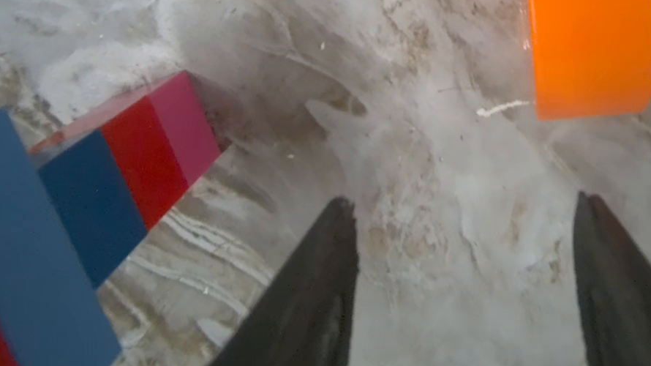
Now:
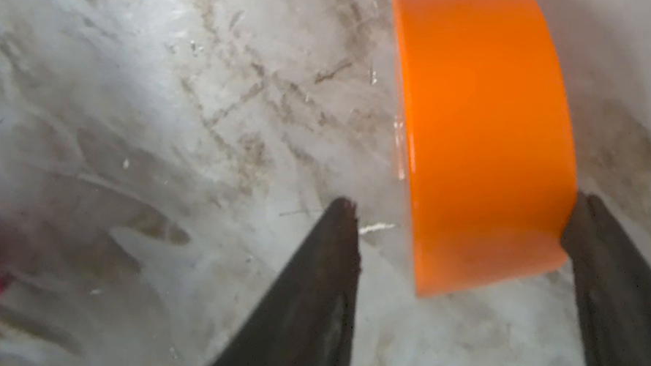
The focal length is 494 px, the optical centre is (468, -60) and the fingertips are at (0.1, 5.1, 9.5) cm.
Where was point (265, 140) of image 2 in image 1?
[430, 27]
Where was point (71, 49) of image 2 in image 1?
out of view
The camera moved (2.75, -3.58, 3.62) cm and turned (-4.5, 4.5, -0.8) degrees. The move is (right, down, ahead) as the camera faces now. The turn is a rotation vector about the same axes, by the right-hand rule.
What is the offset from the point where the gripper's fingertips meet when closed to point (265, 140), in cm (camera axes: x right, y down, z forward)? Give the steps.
Match in image 1: (430, 27)
Lens distortion: small
Without the rotation = (430, 27) rotated by (4.5, -4.5, 0.8) degrees = (390, -13)
Shift in y = -13 - 140 = -153 px
Pixels from centre = -13 - (-60) = 47 px
Depth = (focal length * move down - pixels from centre * move ahead) / shift = (494 * (-3.58) - 47 * 3.62) / (-153) = (-1768.52 - 170.14) / (-153) = -1938.66 / (-153) = 12.7 cm
Right of the camera: about -5.2 cm
Down from the camera: about 4.8 cm
Offset = (right, down, depth) - fingertips = (-5.2, 4.8, 12.7) - (0.1, 5.1, 9.5) = (-5.3, -0.3, 3.2) cm
If I closed now, would that point be between the fingertips? no
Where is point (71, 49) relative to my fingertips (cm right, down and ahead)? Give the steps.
Match in image 1: out of view, so can't triangulate
Depth by eye: about 12.4 cm
Right of the camera: about -10.0 cm
Down from the camera: about 2.5 cm
Offset = (right, down, depth) - fingertips = (-10.0, 2.5, 12.4) - (0.1, 5.1, 9.5) = (-10.1, -2.6, 2.9) cm
If I closed now, would that point be between the fingertips? no
